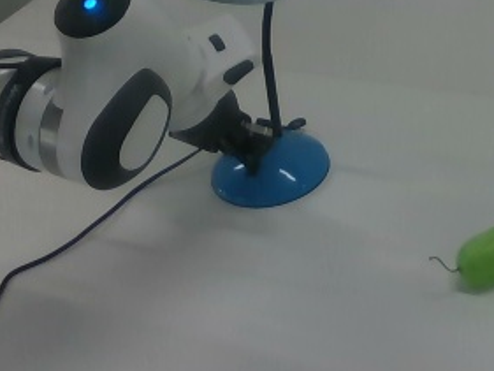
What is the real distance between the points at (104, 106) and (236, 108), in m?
0.21
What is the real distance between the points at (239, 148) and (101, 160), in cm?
25.8
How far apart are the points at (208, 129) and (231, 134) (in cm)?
5.4
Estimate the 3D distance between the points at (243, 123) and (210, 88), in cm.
10.2
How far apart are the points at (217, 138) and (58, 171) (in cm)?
19.8
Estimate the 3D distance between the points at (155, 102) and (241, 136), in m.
0.19
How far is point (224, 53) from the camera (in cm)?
102.0
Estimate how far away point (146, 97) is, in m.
0.92
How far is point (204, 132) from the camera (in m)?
1.06
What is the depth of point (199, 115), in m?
1.03
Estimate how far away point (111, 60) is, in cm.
90.0
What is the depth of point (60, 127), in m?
0.90
